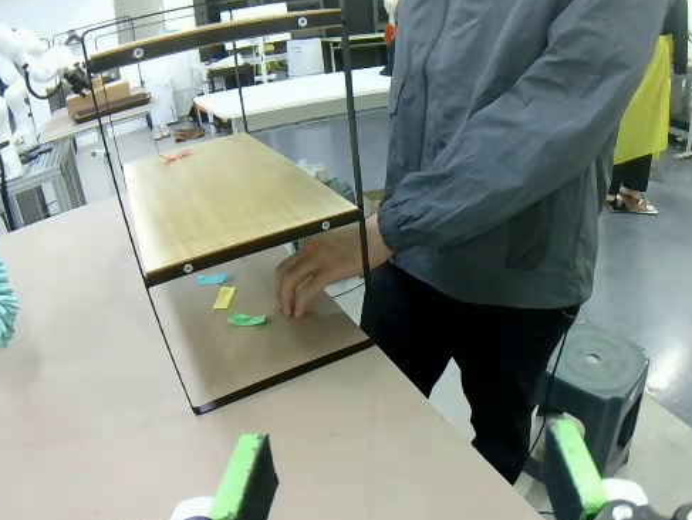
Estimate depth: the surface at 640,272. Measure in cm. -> Approximately 202.0cm.
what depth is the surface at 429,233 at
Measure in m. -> Its depth is about 0.487m.
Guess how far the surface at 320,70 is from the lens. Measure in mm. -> I'd say 5365mm.
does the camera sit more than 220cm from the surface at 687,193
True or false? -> True.
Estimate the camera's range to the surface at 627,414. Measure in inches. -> 43.3in.
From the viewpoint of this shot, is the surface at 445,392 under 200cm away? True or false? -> True.
